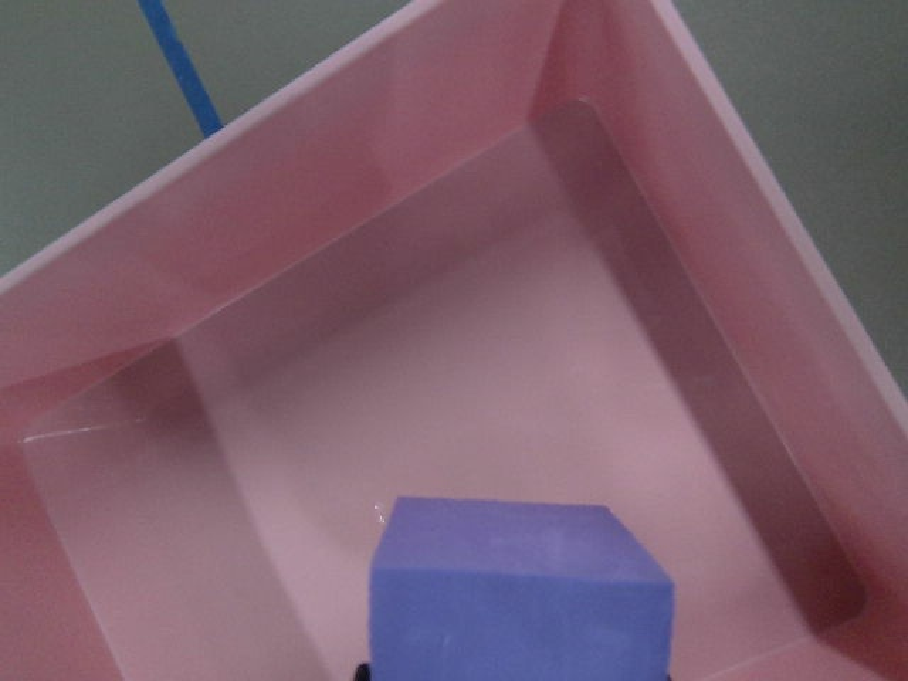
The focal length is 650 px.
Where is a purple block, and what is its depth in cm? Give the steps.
Position in the image: (493, 589)
Endpoints: (371, 589), (673, 589)
Size in the image = 673 − 371 = 302 px
Real size ≈ 5.1 cm
Distance = focal length × real size ÷ size in the image = 650 × 5.1 ÷ 302 = 11.0 cm
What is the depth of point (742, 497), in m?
0.245
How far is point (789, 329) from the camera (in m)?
0.181
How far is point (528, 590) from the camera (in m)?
0.111
